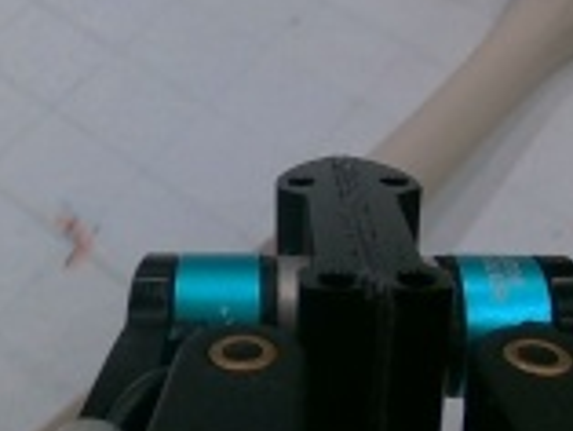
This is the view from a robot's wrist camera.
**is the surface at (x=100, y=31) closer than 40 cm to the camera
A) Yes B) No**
A

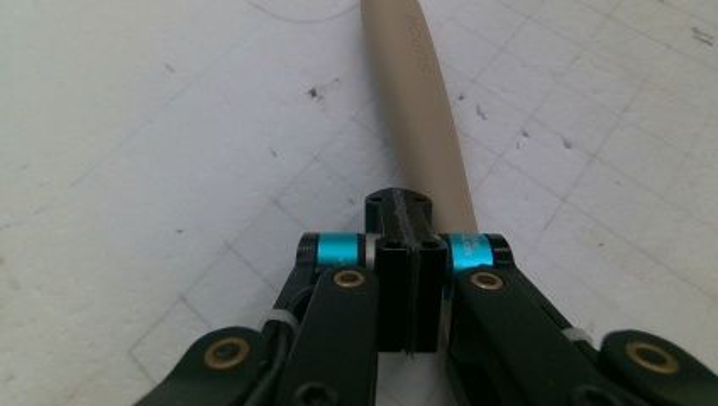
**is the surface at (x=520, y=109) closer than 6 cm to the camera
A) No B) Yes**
A

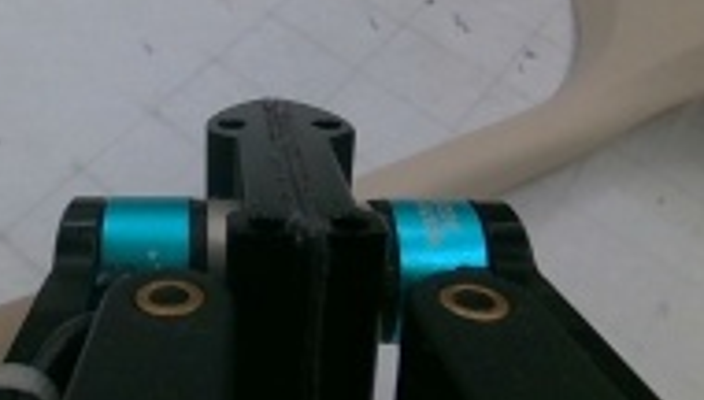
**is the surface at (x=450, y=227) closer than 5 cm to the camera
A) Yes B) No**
B

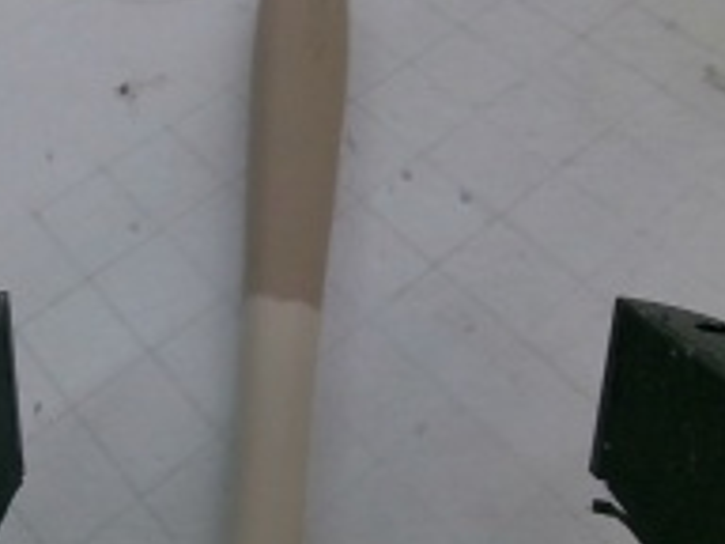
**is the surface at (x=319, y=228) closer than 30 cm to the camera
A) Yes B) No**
A

